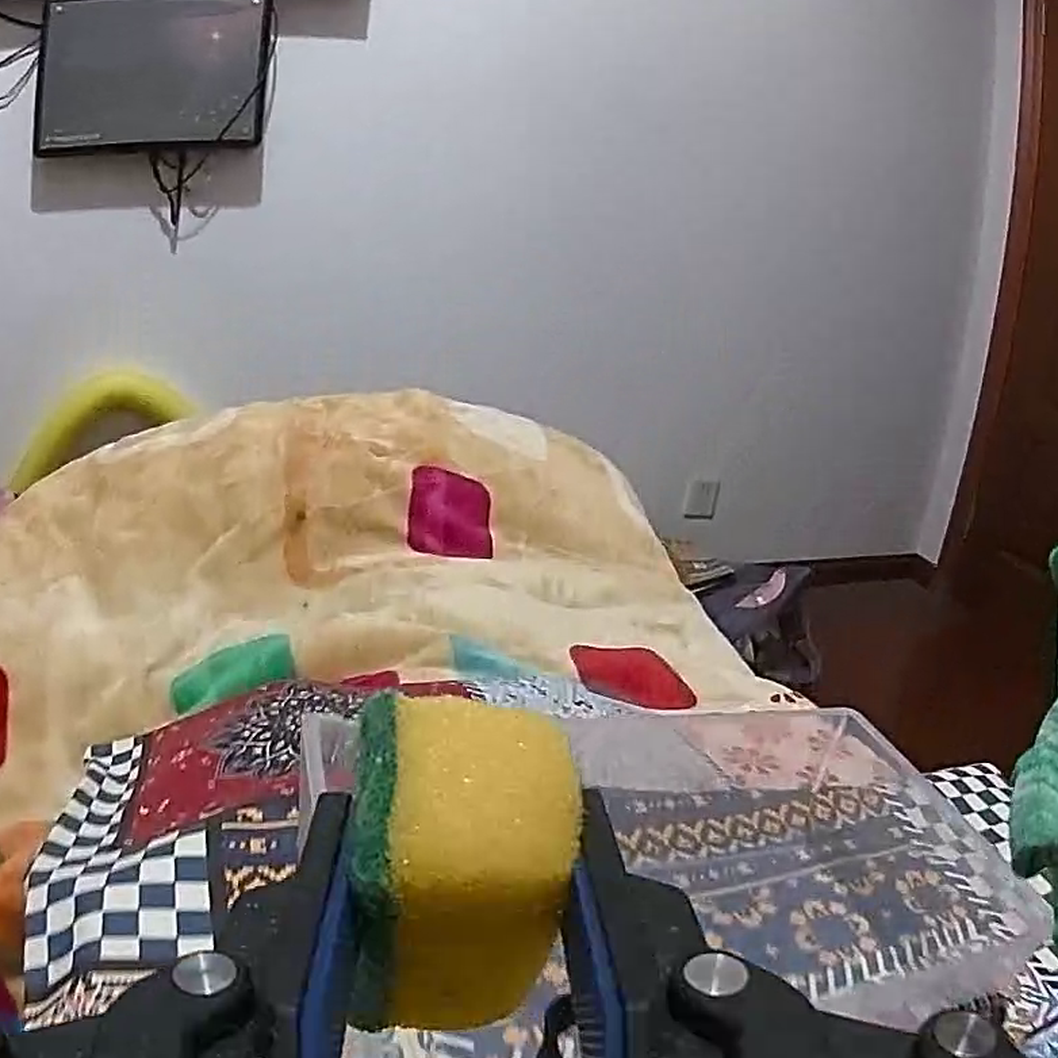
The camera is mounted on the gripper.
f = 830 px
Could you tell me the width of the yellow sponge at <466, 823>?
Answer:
I'd estimate 0.027 m.
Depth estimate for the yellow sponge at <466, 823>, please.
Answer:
I'd say 0.100 m.
